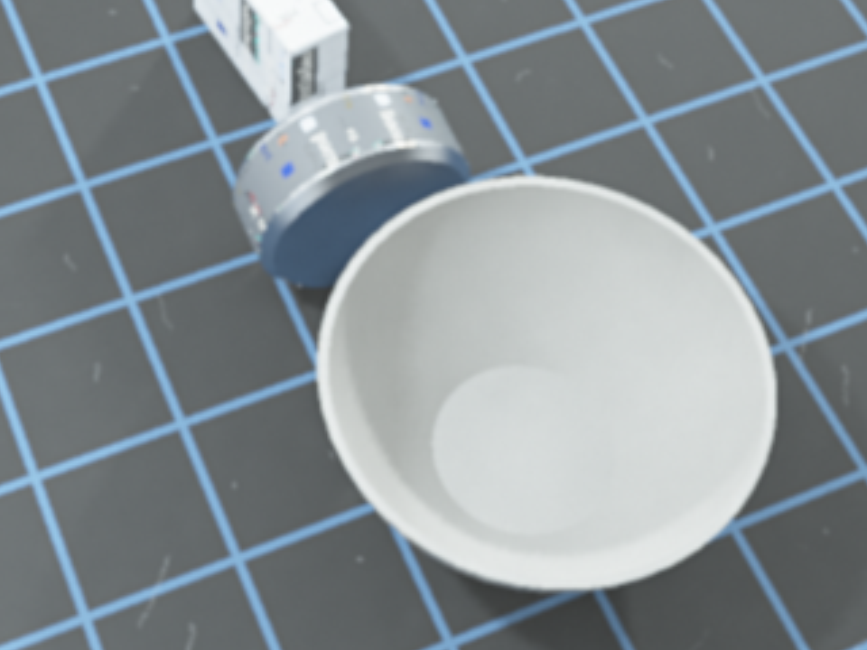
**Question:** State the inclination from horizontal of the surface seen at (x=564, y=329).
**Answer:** 49 degrees

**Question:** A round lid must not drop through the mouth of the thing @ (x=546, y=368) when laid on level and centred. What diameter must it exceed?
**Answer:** 0.147m

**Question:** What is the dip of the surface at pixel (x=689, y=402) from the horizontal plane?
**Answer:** 54 degrees

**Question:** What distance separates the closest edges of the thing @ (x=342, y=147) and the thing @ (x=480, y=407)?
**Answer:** 0.011m

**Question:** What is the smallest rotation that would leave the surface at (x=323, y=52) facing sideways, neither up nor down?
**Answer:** 1 degree

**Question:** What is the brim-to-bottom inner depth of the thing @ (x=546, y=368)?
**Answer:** 0.063m

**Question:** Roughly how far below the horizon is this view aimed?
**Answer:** 61 degrees

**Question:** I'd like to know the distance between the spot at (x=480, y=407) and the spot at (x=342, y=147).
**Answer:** 0.113m

